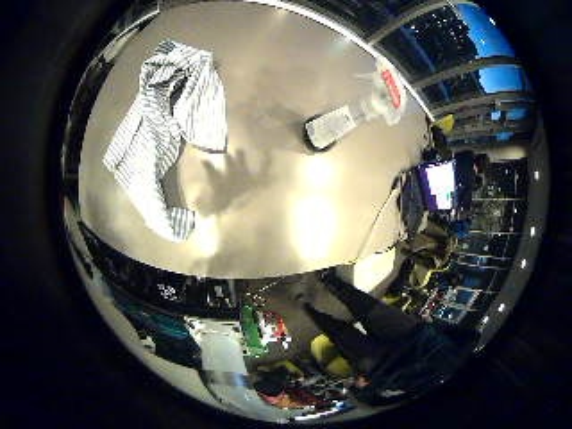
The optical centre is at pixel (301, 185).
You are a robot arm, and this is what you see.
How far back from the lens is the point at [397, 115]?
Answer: approximately 5 inches
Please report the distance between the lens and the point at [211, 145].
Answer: approximately 9 inches
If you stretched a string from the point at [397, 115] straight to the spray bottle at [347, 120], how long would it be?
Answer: approximately 3 inches
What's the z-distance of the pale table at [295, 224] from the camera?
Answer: approximately 12 inches
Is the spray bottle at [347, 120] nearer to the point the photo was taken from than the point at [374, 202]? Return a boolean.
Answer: true
